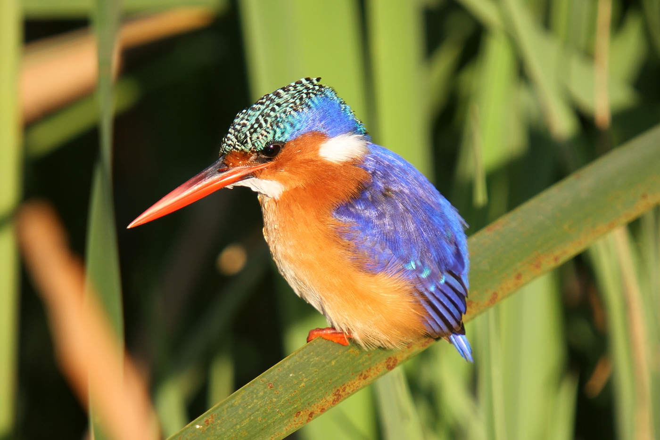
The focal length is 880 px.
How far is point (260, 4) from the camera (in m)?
0.248
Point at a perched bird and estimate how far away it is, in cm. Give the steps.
Location: (342, 220)
Edges: (237, 115), (469, 347)
Apparent span = √((469 - 237)² + (347 - 115)²) = 328 px
Real span ≈ 9.0 cm
Depth = focal length × real span / apparent span = 880 × 9.0 / 328 = 24.1 cm
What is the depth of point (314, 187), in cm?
24.9
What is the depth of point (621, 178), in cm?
22.5
